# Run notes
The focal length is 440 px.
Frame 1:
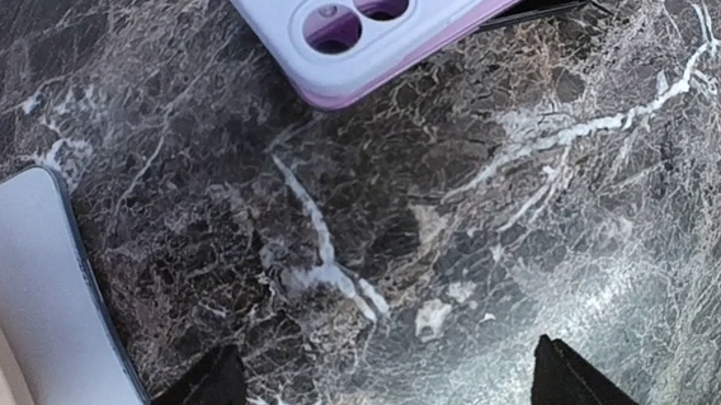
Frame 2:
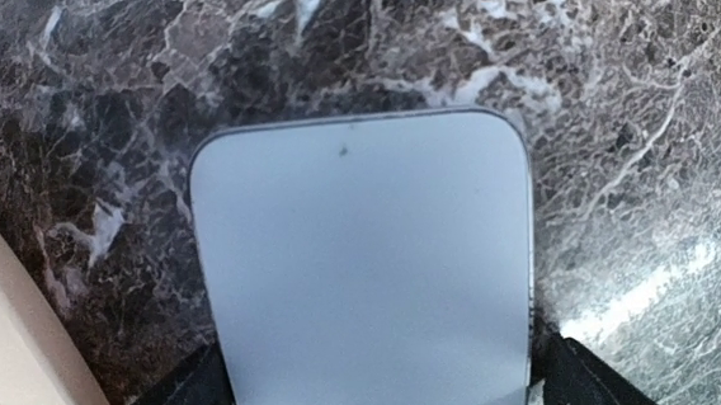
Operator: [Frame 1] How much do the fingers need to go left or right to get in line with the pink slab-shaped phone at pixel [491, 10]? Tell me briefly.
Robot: Best guess: 1.4 inches right.
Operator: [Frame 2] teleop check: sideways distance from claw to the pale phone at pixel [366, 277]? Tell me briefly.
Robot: Best guess: 0.2 inches left.
